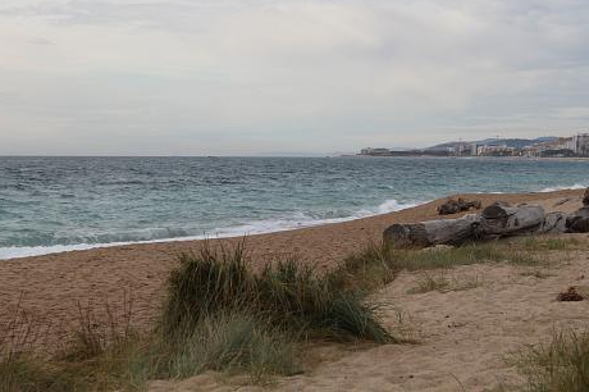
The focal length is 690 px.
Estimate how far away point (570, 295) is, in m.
7.459
